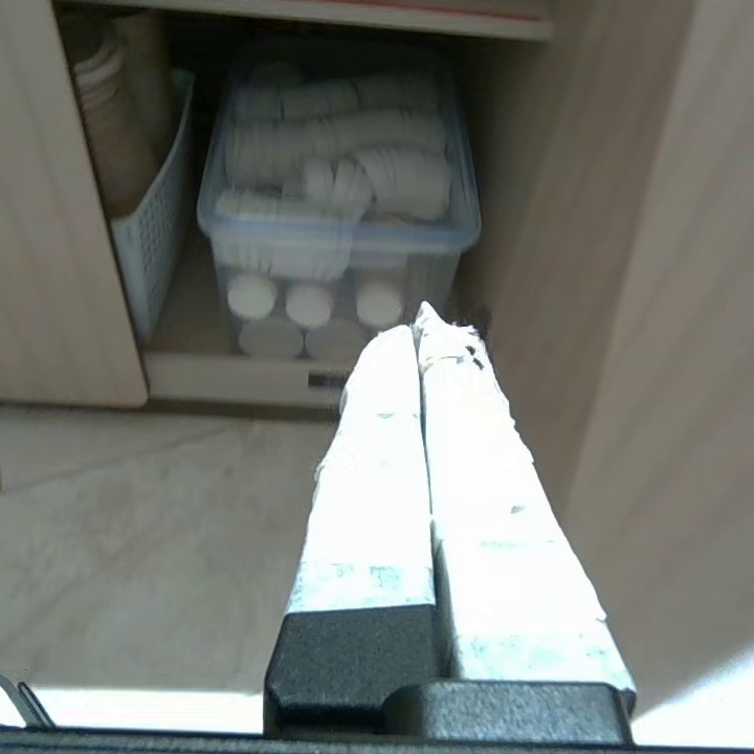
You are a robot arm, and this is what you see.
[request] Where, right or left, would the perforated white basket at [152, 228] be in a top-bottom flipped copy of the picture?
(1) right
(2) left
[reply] (2) left
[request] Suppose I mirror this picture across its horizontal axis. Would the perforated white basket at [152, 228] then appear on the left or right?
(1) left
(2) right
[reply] (1) left
